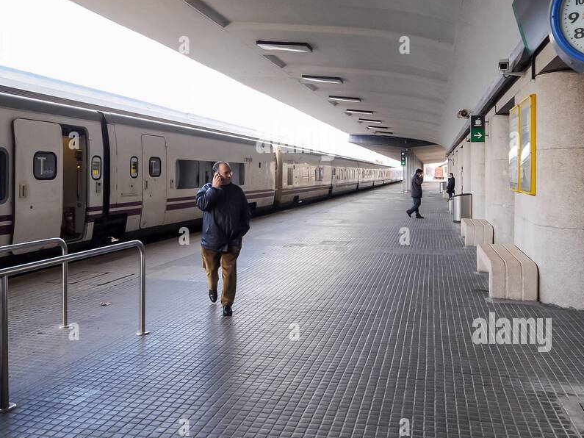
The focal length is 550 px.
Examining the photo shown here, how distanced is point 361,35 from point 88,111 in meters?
5.30

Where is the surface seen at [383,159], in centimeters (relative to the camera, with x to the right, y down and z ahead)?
(1287, -853, 7705)

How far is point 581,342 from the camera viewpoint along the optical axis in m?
5.63

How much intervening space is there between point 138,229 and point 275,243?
3.12 m

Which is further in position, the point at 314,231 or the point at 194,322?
the point at 314,231

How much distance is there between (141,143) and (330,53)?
179 inches

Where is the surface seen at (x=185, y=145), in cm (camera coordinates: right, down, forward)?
(-271, -187, 1387)

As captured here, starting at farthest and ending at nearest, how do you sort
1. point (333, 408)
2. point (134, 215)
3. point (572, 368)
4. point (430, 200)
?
point (430, 200), point (134, 215), point (572, 368), point (333, 408)

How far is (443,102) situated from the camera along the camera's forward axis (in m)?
16.3

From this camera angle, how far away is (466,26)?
787 cm

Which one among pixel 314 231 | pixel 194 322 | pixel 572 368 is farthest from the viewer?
pixel 314 231

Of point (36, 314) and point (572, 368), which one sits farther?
point (36, 314)

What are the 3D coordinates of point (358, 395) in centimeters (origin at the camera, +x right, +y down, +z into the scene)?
(51, 134, 432)

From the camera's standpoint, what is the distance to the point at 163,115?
19371 mm

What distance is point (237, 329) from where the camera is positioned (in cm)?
611

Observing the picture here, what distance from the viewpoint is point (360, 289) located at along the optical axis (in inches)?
321

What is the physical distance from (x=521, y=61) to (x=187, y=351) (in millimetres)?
5707

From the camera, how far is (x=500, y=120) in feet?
37.2

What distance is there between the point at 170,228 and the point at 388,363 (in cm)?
991

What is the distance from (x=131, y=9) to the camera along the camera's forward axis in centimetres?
870

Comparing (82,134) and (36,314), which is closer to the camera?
(36,314)

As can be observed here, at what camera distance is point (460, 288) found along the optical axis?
26.8ft

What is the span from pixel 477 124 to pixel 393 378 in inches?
383
